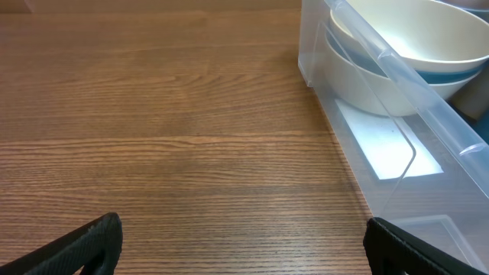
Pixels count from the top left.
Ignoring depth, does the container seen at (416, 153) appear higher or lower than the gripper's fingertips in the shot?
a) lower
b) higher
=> b
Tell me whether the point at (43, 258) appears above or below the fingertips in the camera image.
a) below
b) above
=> a
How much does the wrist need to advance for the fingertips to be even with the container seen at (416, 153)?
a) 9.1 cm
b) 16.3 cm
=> b
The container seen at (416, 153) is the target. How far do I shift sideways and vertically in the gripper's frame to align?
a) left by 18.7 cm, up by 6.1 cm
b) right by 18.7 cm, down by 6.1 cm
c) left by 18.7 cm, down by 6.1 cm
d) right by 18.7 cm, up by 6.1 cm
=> b
